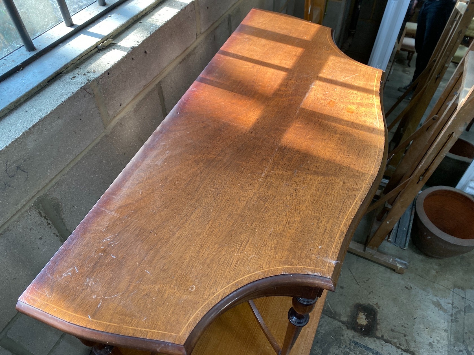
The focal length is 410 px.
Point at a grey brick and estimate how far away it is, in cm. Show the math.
Position in the image: (105, 161)
Opposite edges: (59, 213), (158, 98)
Apparent span = sqrt((158 - 59)^2 + (213 - 98)^2) = 152 px
True span: about 34.0 cm
Distance from the camera = focal length * true span / apparent span = 410 * 34.0 / 152 = 91.7 cm
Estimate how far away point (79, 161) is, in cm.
83.6
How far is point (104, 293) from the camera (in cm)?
58.0
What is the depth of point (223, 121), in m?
0.794
